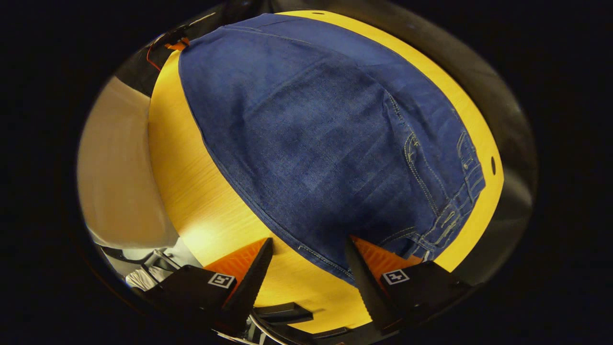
The table at <191, 191> has a depth from the camera of thirteen centimetres.
From where the picture was taken, the surface at <328, 76> is about fourteen centimetres away.
From the lens, the surface at <249, 85> is about fourteen centimetres away.
The distance between the camera and the surface at <292, 116> comes out to fourteen centimetres.
